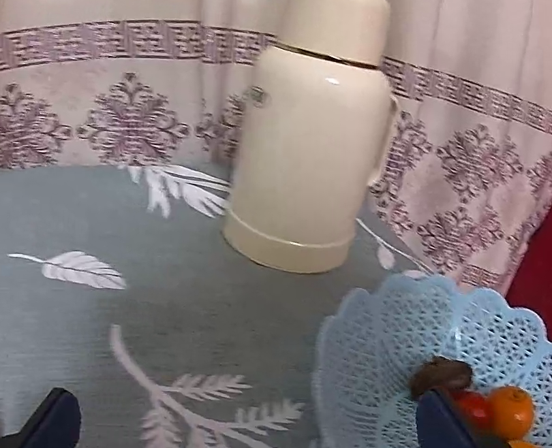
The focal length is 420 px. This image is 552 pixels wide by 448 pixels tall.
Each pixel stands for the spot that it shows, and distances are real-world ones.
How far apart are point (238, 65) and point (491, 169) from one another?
491mm

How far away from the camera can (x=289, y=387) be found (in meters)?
0.248

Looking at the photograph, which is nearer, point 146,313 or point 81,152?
point 146,313

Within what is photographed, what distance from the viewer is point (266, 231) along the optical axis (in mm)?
360

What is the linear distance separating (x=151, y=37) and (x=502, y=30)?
0.572 meters

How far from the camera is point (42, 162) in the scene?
50.2cm

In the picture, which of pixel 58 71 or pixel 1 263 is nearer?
pixel 1 263

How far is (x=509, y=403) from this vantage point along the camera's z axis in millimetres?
221

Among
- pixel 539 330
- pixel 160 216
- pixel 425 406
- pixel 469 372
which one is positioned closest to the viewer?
pixel 425 406

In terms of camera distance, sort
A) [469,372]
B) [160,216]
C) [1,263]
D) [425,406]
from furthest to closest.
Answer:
1. [160,216]
2. [1,263]
3. [469,372]
4. [425,406]

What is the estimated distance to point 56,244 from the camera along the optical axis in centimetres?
32.7

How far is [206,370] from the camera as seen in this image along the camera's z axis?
0.246 m

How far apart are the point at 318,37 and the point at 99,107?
32.6 centimetres

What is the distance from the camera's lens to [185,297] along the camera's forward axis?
304 mm

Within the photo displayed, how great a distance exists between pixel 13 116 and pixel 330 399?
497 mm

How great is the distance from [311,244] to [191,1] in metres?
0.327

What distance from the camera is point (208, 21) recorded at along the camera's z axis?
1.568 ft

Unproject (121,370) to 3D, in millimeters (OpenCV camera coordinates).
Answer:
(-93, 87, 230)

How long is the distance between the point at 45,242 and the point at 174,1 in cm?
32.0

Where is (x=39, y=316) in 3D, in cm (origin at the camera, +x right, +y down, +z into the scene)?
(-16.3, 6.1, 25.2)

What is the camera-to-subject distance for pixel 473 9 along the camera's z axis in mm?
597

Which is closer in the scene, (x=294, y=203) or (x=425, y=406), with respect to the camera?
(x=425, y=406)

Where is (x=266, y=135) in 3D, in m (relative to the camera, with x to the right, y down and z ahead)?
(-0.007, -0.071, 0.332)
